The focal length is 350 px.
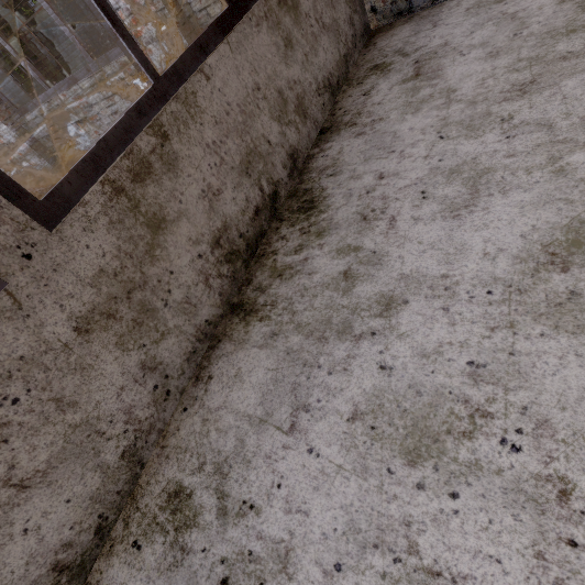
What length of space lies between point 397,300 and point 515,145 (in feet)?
3.05

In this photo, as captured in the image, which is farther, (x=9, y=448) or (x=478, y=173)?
(x=478, y=173)

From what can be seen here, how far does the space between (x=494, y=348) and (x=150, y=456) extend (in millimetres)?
1401

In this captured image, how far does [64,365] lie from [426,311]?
4.20 ft

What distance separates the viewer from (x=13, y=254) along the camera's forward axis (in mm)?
1100

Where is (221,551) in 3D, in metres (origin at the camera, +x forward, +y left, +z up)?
(1.13, 0.23, -0.83)

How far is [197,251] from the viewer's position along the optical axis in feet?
5.45

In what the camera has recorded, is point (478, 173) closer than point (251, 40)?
Yes

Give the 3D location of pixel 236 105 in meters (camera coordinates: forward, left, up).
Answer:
(1.84, 0.28, 0.96)

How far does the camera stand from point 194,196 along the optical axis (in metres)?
1.64

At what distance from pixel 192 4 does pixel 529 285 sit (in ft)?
13.6

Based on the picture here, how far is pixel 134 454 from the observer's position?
1.43 meters

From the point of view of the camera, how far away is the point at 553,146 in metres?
1.45

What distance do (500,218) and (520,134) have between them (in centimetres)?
53

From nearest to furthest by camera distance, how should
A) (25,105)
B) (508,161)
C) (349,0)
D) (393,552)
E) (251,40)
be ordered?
(393,552) → (508,161) → (251,40) → (349,0) → (25,105)

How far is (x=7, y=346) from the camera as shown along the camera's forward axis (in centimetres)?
109

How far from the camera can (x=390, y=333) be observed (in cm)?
130

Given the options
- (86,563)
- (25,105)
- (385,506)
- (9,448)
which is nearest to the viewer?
(385,506)

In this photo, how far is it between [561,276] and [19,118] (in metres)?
8.09

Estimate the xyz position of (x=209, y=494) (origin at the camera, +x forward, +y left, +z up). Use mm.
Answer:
(1263, 295, -727)

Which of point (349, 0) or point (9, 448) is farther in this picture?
point (349, 0)

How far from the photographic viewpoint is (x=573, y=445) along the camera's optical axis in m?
0.86

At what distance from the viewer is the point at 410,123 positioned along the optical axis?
80.3 inches
